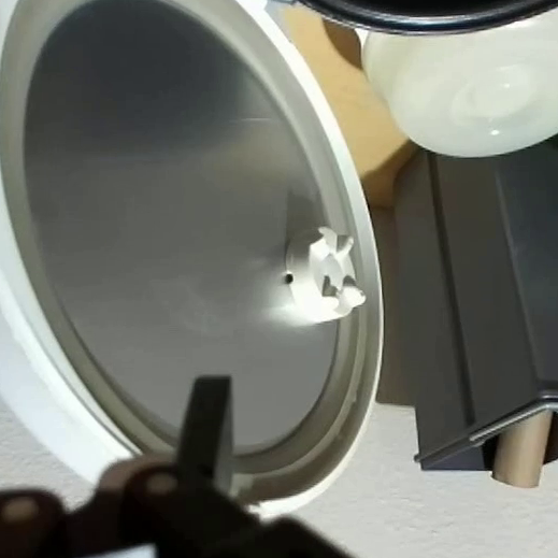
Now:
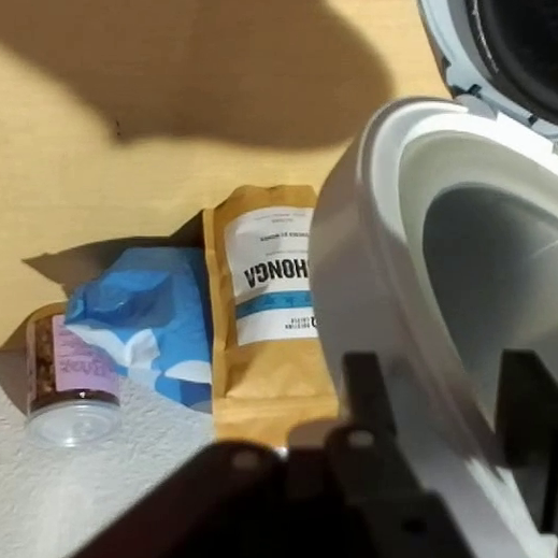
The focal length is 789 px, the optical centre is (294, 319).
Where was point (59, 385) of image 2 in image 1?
out of view
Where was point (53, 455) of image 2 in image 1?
out of view
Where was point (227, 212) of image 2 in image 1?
hidden
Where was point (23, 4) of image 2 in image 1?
out of view
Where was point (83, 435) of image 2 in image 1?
out of view
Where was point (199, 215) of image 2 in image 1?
hidden
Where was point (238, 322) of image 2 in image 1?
hidden
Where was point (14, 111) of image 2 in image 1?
out of view
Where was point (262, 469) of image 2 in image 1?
on the gripper
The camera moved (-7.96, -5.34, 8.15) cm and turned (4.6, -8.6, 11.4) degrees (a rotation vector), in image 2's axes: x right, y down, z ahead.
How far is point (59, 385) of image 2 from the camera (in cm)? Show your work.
Match in image 1: out of view, so can't triangulate
Estimated depth: about 69.6 cm
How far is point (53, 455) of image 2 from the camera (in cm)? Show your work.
Match in image 1: out of view, so can't triangulate
Estimated depth: about 76.3 cm
